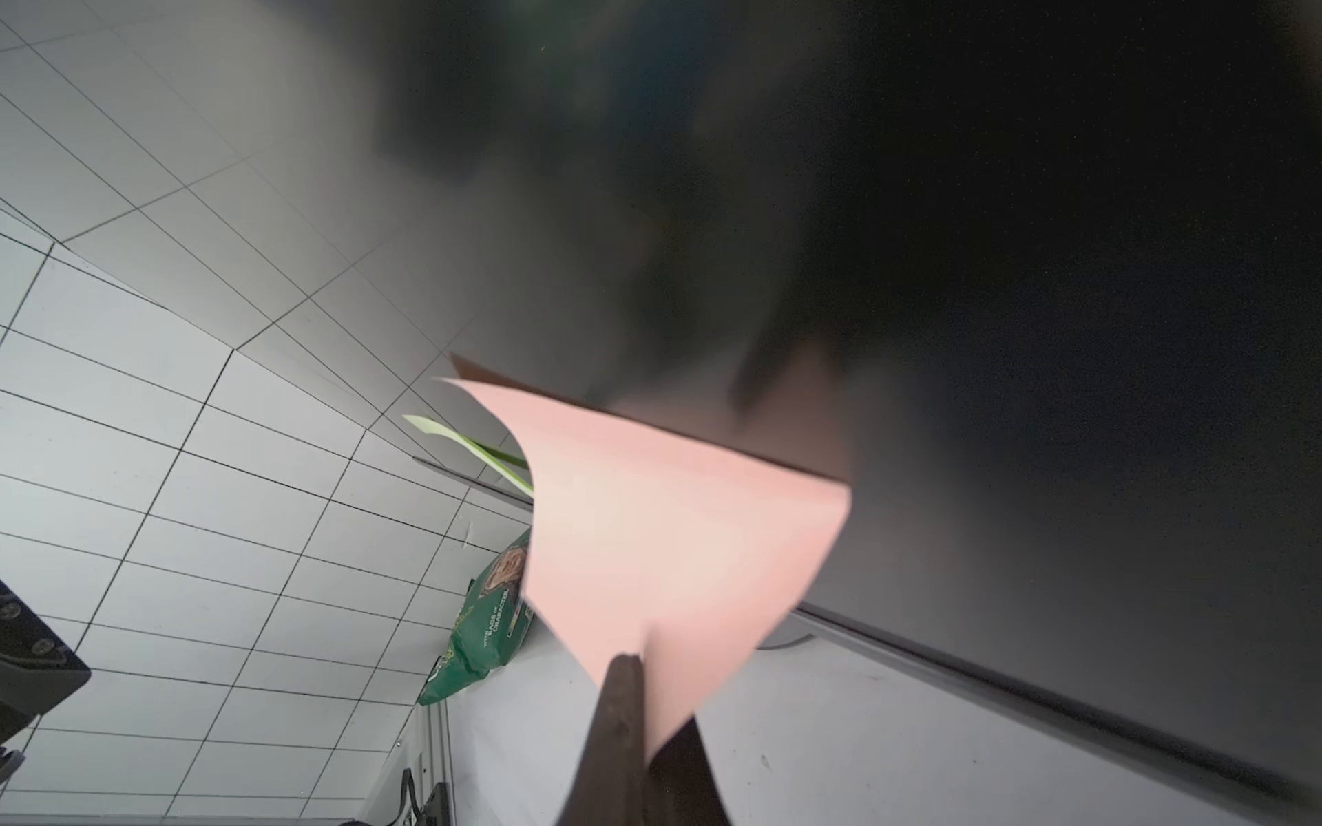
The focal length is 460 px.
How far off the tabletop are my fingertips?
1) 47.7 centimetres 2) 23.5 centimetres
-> 2
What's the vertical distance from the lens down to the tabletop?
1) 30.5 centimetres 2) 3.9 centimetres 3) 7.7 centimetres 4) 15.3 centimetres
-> 1
